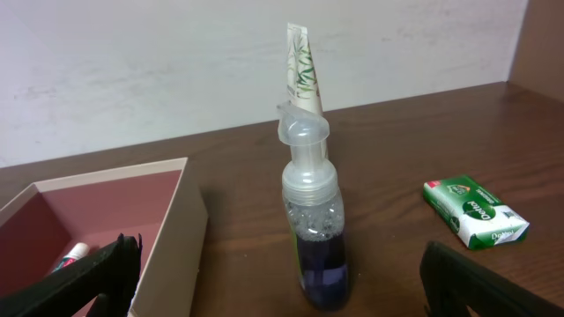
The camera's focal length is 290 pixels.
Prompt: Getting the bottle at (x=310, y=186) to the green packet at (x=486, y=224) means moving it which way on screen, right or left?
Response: Right.

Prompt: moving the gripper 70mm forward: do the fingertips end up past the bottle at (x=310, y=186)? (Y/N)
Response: N.

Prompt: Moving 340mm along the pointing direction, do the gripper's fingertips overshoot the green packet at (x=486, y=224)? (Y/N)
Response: Y.

